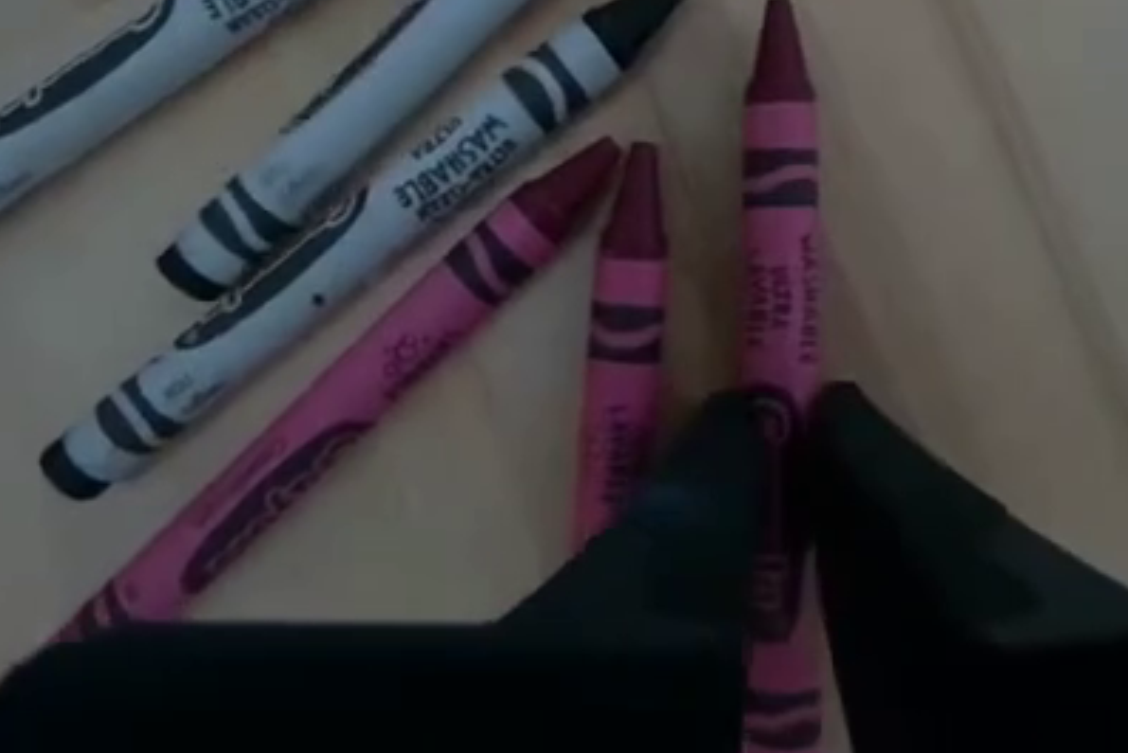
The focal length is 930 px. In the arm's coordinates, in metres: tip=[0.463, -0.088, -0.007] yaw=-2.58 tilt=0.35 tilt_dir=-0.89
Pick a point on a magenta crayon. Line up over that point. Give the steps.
Magenta crayon: pixel (620, 413)
Spot straight below the gripper: (774, 427)
Offset right in the picture ≈ -0.016 m
Offset up in the picture ≈ 0.004 m
Picture right, in the arm's axes = (cos(yaw), sin(yaw)) = (cos(-2.58), sin(-2.58)) = (-0.846, -0.533)
Picture up, in the arm's axes = (-sin(yaw), cos(yaw)) = (0.533, -0.846)
Move = offset right × picture right + offset up × picture up = -0.016 × (-0.846, -0.533) + 0.004 × (0.533, -0.846) = (0.016, 0.005) m
New position = tip + move = (0.463, -0.088) + (0.016, 0.005) = (0.479, -0.083) m
Length of the move = √(0.016² + 0.005²) = 0.017 m
Lined up already (within 0.02 m)? 0.017 < 0.02, so yes
